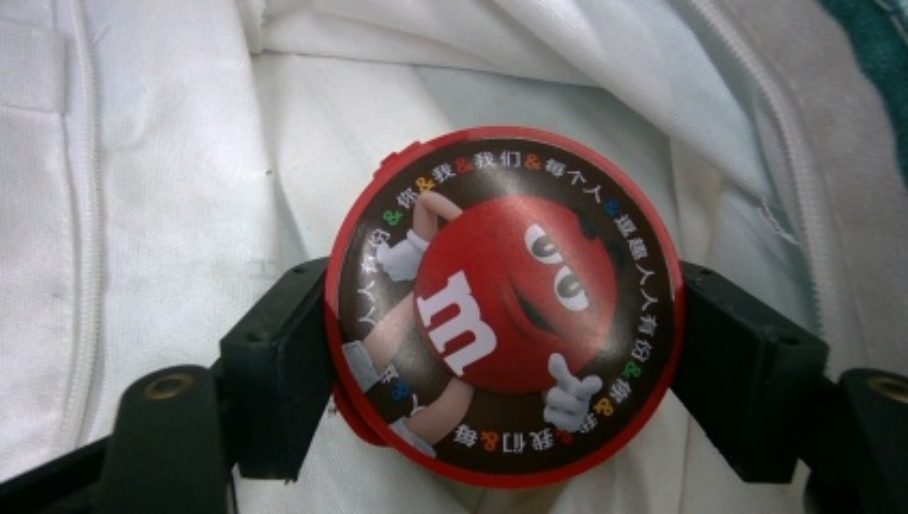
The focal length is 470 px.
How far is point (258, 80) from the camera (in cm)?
17.2
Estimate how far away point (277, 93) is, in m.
0.171
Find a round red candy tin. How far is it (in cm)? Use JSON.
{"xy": [506, 311], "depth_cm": 6.9}
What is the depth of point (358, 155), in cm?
16.8
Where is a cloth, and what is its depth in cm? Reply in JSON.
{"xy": [206, 116], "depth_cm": 15.2}
